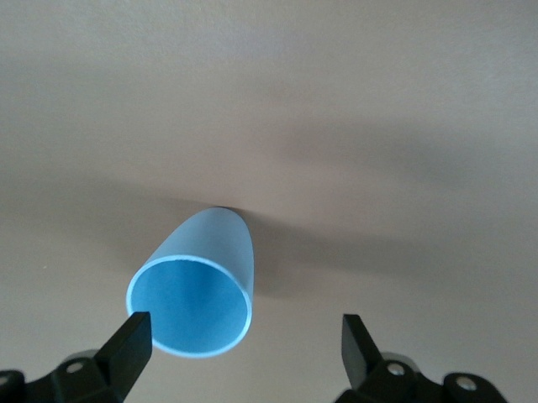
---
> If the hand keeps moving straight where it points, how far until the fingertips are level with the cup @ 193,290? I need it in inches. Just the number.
3.8
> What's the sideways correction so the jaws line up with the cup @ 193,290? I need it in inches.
2.0 to the left
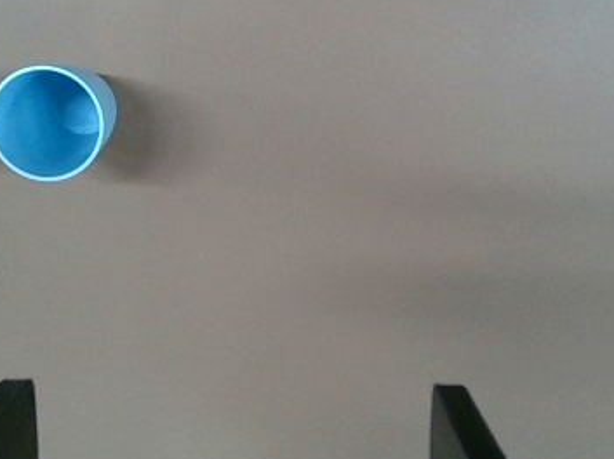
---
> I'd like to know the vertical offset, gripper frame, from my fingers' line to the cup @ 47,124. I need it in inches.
1.6 up
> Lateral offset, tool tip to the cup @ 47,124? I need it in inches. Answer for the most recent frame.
6.8 to the left
